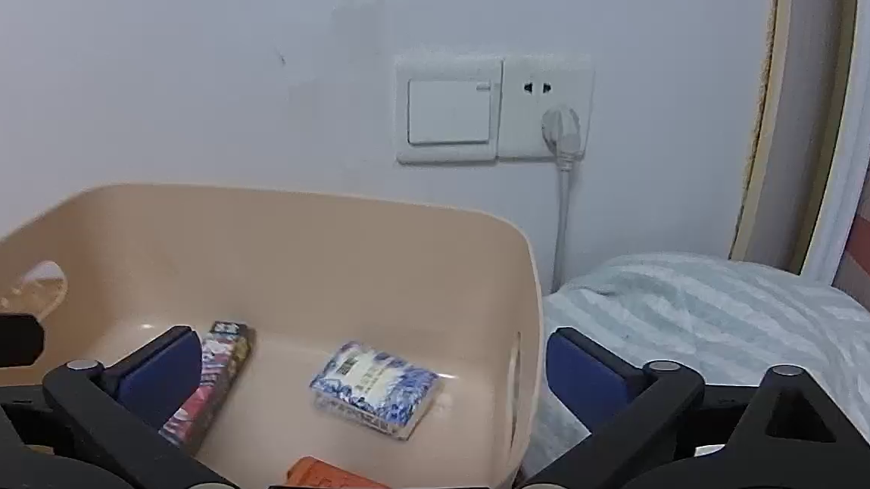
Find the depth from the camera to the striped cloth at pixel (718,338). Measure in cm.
31.0 centimetres

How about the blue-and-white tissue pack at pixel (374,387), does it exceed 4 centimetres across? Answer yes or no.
Yes

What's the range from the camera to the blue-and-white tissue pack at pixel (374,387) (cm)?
31.2 centimetres

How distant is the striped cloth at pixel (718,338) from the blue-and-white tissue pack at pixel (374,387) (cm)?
22.1 centimetres

